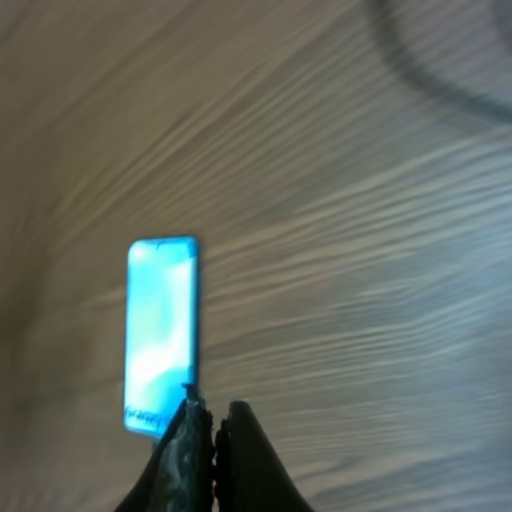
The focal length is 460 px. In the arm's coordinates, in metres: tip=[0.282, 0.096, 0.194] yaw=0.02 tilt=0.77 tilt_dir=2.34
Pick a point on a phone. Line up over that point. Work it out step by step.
Phone: pixel (162, 279)
Spot straight below the gripper: (427, 347)
Gap right in the picture ~ -0.198 m
Gap up in the picture ~ 0.044 m
Picture right, in the arm's axes = (cos(yaw), sin(yaw)) = (cos(0.02), sin(0.02)) = (1.000, 0.020)
Picture up, in the arm's axes = (-sin(yaw), cos(yaw)) = (-0.020, 1.000)
Move = gap right * picture right + gap up * picture up = -0.198 * (1.000, 0.020) + 0.044 * (-0.020, 1.000) = (-0.199, 0.040) m
Target = tip + move = (0.282, 0.096) + (-0.199, 0.040) = (0.083, 0.136) m
Length of the move = sqrt((-0.199)**2 + 0.040**2) = 0.203 m
Already lined up (within 0.02 m)? 0.203 >= 0.02, so no
